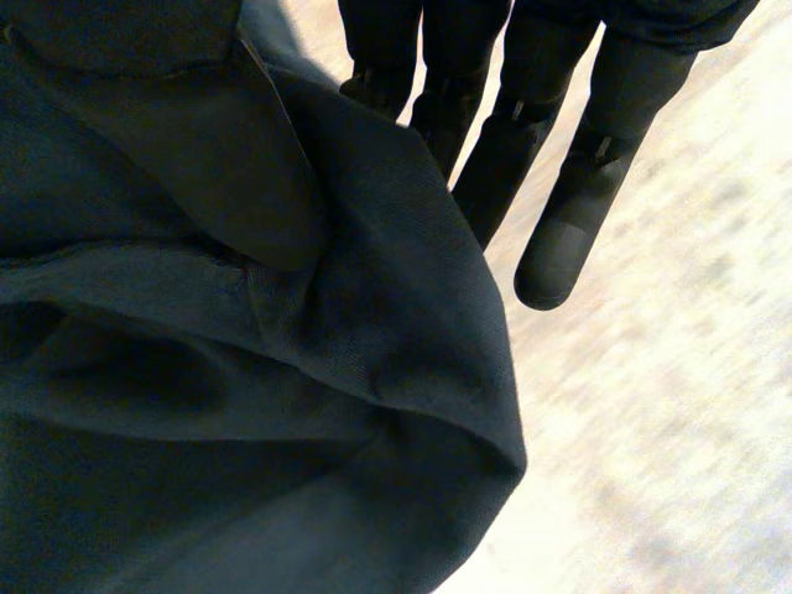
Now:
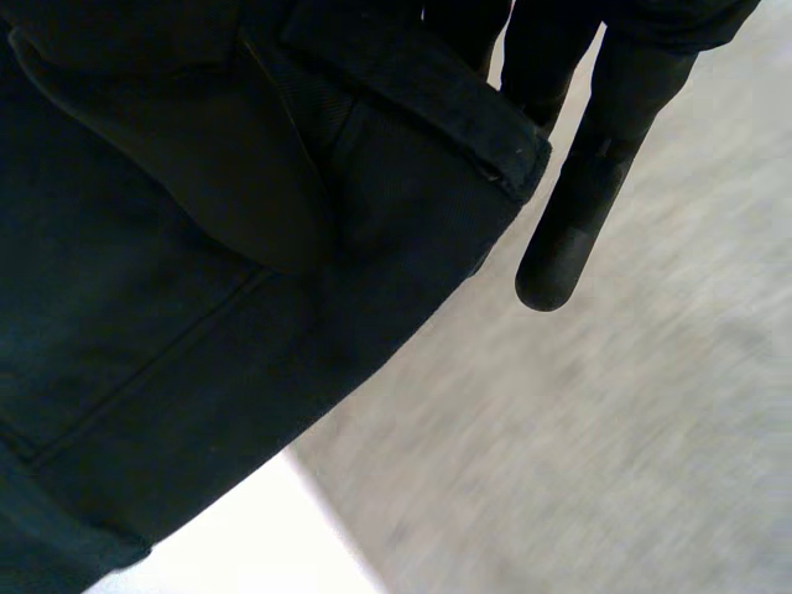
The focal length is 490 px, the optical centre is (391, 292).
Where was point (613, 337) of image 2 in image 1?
[772, 233]
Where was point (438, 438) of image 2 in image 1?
[536, 339]
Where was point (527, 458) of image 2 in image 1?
[649, 368]
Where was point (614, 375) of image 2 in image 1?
[770, 278]
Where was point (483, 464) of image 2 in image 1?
[591, 372]
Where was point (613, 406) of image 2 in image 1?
[765, 313]
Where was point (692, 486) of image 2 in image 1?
out of view
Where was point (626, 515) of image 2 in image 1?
[771, 440]
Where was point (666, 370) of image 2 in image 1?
out of view
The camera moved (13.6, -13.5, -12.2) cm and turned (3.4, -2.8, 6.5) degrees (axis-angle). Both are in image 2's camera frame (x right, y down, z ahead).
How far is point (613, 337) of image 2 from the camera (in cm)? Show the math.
In image 1: (772, 233)
Lens distortion: small
Corrected for the turn = (772, 233) rotated by (-3.4, 2.8, -6.5) degrees = (801, 215)
Disparity in x = 801 − 613 = 188 px
Pixels from centre = 801 − 391 = 410 px
Depth = (focal length × move right − pixels from centre × move ahead) / disparity = (490 × 13.6 − 410 × (-12.2)) / 188 = (6664 − (-5002)) / 188 = 11666 / 188 = 62.1 cm
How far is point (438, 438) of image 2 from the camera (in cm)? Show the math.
In image 1: (536, 339)
Lens distortion: small
Corrected for the turn = (536, 339) rotated by (-3.4, 2.8, -6.5) degrees = (570, 351)
Disparity in x = 570 − 438 = 132 px
Pixels from centre = 570 − 391 = 179 px
Depth = (focal length × move right − pixels from centre × move ahead) / disparity = (490 × 13.6 − 179 × (-12.2)) / 132 = (6664 − (-2183.8)) / 132 = 8847.8 / 132 = 67.0 cm
